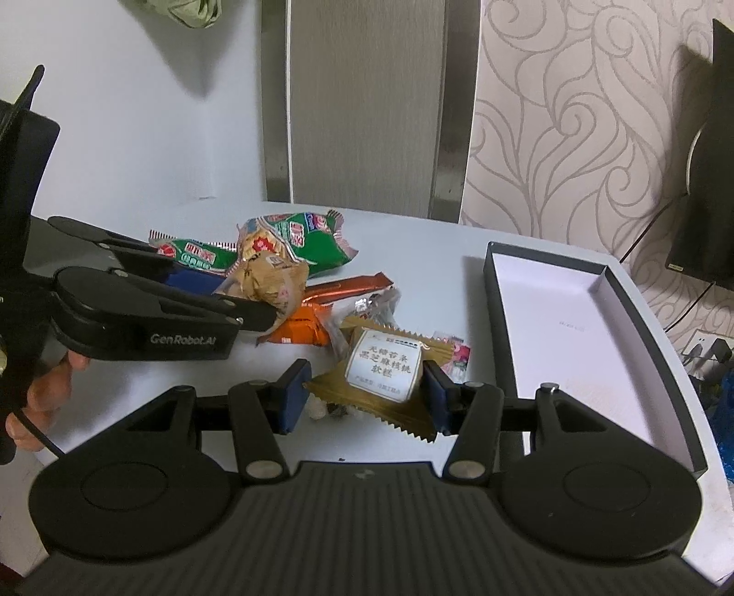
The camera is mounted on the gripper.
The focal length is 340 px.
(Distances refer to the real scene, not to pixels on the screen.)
Between point 300,121 and point 515,300, how far is it? Tell me briefly.
About 47.2cm.
point 278,164 or point 515,300 nearer to camera
Tell me briefly.
Pretty sure it's point 515,300.
whats closer to the camera point 187,410 or point 402,142
Tell me briefly.
Going with point 187,410.
How far is point 604,52 located from point 392,343? Tell me briefly.
64.6cm or so.
Between point 187,410 and point 402,142, what's the distance? Tell me briefly.
The distance is about 55.4cm.
